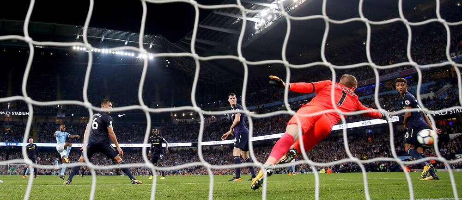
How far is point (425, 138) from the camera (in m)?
5.520
